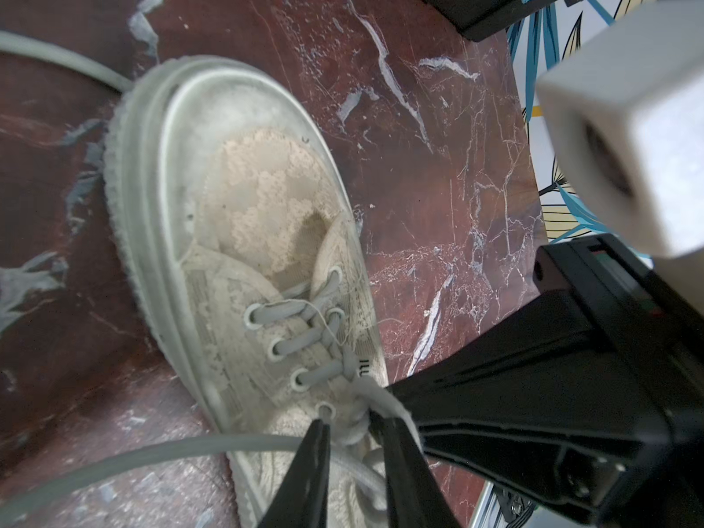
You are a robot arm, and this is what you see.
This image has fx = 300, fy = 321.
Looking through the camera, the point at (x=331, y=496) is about 116 millimeters away.
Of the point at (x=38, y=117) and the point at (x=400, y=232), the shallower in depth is the point at (x=38, y=117).
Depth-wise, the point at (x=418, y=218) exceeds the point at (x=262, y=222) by 130 millimeters.
